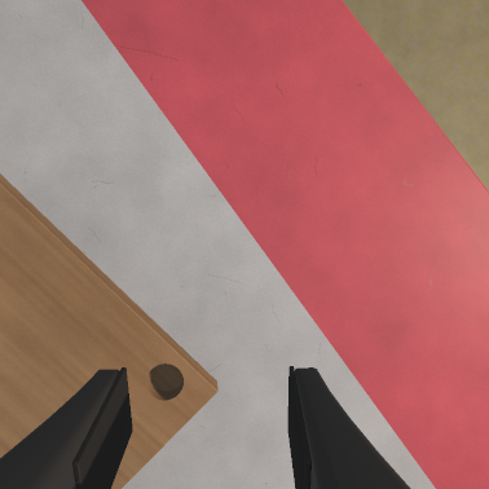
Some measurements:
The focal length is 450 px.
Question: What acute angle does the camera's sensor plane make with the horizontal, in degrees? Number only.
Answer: 5

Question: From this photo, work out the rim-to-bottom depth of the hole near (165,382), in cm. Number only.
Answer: 1.3

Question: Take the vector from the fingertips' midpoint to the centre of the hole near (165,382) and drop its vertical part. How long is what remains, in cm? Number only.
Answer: 3.3

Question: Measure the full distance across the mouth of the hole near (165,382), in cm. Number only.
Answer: 1.7

